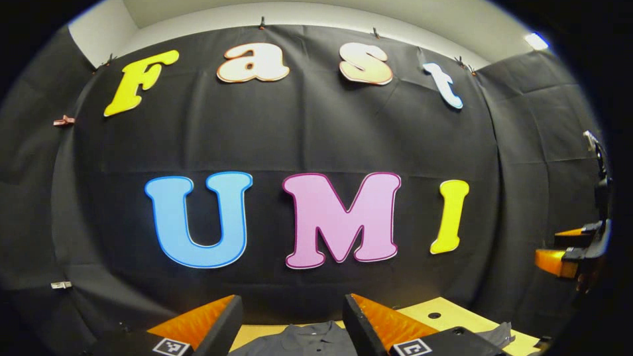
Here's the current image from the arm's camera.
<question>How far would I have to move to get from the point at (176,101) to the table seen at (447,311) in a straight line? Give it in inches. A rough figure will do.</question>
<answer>The real-world distance between the point at (176,101) and the table seen at (447,311) is approximately 52 inches.</answer>
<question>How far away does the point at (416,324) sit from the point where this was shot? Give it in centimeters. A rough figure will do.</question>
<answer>The estimated depth of the point at (416,324) from the camera is 8 centimeters.</answer>
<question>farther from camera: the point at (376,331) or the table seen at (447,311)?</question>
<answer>Looking at the point at (376,331) and the table seen at (447,311), the one further back is the table seen at (447,311).</answer>
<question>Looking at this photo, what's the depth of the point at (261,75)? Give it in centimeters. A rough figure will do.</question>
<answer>The point at (261,75) appears at a camera distance of 62 centimeters.</answer>
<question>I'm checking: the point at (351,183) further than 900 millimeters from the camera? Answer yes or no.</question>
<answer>no</answer>
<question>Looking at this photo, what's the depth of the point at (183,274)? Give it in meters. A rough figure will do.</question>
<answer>The distance between the lens and the point at (183,274) is 0.51 meters.</answer>
